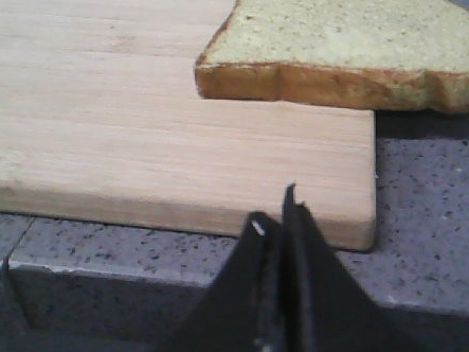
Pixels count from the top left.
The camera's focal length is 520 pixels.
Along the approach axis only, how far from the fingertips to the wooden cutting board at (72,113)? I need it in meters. 0.125 meters
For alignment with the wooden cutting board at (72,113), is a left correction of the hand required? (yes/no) yes
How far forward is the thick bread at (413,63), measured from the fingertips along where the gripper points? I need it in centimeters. 13.7 centimeters
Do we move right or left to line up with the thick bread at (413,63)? right
